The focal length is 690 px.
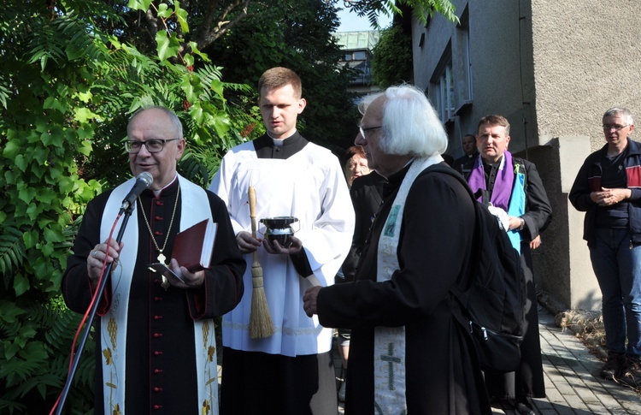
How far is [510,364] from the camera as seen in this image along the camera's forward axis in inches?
107

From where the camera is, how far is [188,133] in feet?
17.1

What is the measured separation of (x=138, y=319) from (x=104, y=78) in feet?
7.93

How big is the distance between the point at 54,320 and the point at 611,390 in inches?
180

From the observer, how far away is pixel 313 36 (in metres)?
19.8

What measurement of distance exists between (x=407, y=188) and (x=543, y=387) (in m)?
3.59

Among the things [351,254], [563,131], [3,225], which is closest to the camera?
[3,225]

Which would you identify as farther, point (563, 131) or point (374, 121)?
point (563, 131)

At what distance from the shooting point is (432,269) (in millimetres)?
2545

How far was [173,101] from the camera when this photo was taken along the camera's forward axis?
5.12 metres

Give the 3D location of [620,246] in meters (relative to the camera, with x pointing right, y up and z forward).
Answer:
(2.67, -0.35, 6.17)

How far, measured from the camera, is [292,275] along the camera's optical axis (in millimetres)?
4320

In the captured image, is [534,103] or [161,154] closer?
[161,154]

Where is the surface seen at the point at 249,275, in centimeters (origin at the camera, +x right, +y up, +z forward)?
(-44, -42, 430)

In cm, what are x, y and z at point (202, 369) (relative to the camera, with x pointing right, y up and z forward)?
(-56, -77, 332)

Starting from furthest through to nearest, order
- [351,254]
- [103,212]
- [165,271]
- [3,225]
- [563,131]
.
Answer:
[563,131] → [351,254] → [3,225] → [103,212] → [165,271]

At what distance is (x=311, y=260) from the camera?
421 cm

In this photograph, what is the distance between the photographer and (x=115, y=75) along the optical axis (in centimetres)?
510

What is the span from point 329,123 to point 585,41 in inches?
407

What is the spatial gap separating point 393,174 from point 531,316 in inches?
125

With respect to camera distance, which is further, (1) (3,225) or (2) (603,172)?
(2) (603,172)

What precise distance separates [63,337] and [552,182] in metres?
6.36

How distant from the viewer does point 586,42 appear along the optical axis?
28.7 feet
